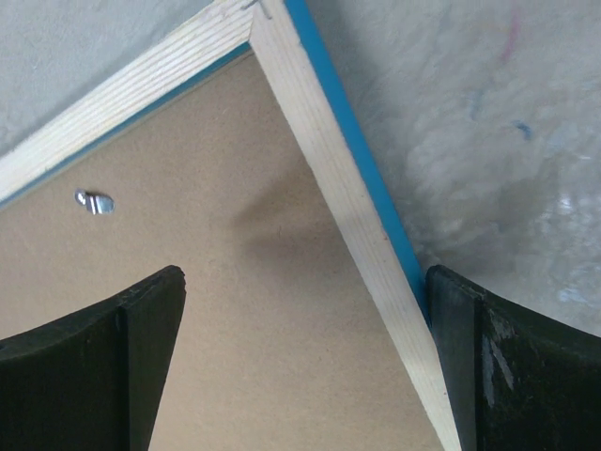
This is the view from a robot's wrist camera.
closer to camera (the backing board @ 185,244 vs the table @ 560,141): table
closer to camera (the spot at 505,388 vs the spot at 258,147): spot at 505,388
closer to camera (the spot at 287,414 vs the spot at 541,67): spot at 541,67
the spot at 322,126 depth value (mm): 135
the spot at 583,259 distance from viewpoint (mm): 130
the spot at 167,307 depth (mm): 131
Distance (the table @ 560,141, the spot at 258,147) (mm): 98
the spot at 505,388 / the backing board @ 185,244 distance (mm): 135
